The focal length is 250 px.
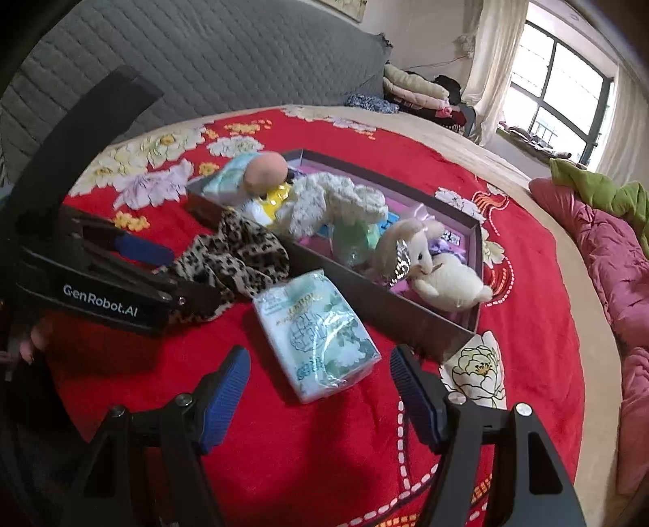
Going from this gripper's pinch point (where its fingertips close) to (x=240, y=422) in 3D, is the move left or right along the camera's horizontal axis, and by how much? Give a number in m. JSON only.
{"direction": "left", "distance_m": 0.049}

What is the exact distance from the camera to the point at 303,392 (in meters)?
0.127

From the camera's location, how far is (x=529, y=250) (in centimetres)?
32.6

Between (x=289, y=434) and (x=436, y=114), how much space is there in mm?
1957

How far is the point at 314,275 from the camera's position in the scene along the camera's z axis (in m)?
0.170

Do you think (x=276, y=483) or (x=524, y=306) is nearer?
(x=276, y=483)

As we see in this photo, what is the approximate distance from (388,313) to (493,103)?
2.684 metres

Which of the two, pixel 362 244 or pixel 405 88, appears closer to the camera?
pixel 362 244

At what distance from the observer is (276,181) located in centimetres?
21.8

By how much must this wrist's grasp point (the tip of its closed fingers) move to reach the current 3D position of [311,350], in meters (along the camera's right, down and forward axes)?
(-0.007, 0.001, 0.009)

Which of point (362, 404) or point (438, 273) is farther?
point (438, 273)

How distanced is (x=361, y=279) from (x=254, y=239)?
8.4 cm

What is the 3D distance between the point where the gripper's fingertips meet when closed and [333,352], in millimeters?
13

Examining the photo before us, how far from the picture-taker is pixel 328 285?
165mm

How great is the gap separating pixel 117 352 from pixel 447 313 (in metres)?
0.242

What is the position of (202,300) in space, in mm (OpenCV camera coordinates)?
(-74, 11, 142)

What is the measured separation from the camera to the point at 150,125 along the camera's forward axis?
439 millimetres

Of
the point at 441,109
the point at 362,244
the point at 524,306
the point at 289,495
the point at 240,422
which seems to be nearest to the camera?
the point at 289,495

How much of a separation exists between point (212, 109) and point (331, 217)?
717 millimetres

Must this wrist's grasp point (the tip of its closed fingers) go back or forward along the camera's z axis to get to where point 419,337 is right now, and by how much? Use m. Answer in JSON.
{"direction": "forward", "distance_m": 0.036}

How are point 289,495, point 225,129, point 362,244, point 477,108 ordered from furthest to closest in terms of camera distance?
point 477,108 → point 225,129 → point 362,244 → point 289,495

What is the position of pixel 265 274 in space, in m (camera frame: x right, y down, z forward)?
(-0.043, -0.007, 0.188)

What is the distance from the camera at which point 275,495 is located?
9.6cm

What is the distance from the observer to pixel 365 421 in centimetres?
13.4

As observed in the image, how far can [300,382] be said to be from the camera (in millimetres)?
129

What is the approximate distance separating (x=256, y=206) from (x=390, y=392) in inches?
7.49

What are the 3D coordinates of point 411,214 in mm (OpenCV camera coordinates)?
(77, -60, 200)
